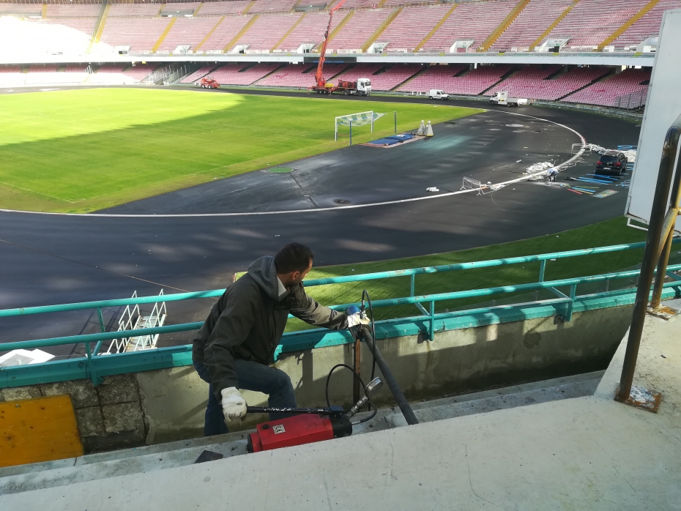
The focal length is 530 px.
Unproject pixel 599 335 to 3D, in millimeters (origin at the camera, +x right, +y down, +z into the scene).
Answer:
(3087, 956, 6332)

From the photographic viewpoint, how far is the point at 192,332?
1088 cm

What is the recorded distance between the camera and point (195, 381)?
17.3 feet

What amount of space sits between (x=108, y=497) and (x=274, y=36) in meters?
81.7

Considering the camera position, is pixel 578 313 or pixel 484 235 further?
pixel 484 235

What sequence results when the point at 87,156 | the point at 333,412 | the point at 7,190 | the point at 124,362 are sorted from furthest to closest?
1. the point at 87,156
2. the point at 7,190
3. the point at 124,362
4. the point at 333,412

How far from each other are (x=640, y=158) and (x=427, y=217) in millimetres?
10373

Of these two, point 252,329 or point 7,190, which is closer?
point 252,329

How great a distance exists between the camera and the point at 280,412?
438 centimetres

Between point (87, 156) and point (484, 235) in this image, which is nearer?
point (484, 235)

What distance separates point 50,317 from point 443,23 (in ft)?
205

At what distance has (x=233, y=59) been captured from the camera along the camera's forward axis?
75312 mm

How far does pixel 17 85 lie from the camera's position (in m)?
72.8

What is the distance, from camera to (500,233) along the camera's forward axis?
16.5 m

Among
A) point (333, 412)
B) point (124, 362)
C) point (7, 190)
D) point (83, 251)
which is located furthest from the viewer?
point (7, 190)

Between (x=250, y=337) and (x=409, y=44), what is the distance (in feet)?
213

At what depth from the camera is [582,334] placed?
20.5ft

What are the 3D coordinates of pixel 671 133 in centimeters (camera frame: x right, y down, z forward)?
(222, -82, 356)

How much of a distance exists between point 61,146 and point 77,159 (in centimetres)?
424

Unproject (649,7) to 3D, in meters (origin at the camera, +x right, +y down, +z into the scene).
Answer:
(28.14, -22.60, 48.41)

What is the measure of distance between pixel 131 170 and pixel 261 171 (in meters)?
6.25

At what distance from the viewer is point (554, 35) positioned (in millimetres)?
52594

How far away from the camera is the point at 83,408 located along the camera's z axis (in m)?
5.18
